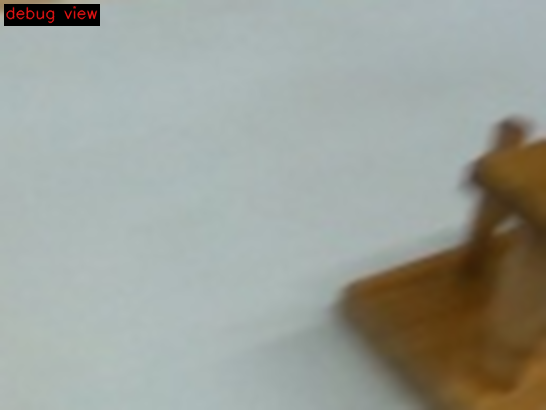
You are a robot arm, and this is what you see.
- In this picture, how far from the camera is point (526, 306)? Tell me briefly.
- Around 263 mm.
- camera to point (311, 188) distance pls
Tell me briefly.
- 376 mm or so.
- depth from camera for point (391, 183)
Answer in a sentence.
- I'd estimate 386 mm.
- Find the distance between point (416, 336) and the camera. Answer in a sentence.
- The camera is 295 mm from point (416, 336).
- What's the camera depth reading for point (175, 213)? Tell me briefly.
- Looks like 349 mm.
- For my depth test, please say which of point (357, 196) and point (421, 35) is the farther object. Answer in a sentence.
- I'd go with point (421, 35).
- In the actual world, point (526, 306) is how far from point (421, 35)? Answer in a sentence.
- The distance is about 266 mm.
